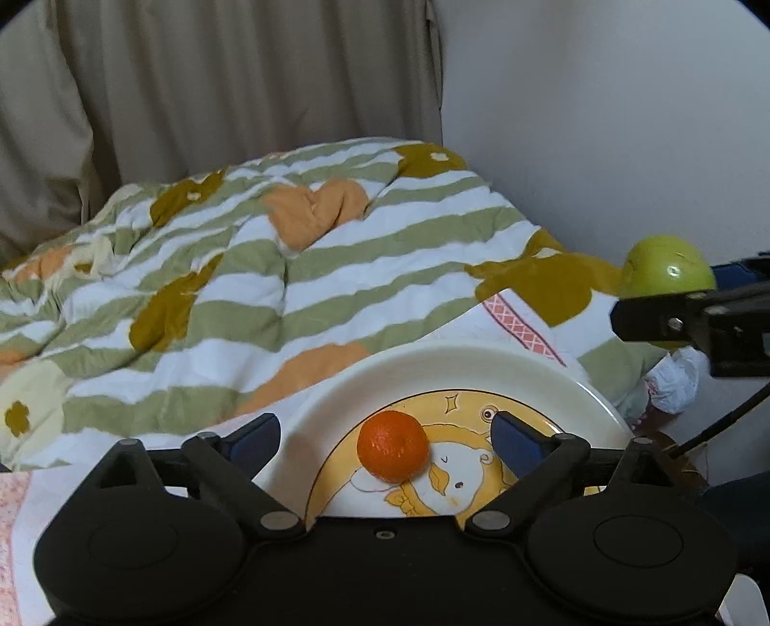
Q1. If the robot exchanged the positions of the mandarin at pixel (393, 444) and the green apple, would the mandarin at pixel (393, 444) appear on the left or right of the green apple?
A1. Right.

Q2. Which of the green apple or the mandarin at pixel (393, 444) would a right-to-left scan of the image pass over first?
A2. The green apple.

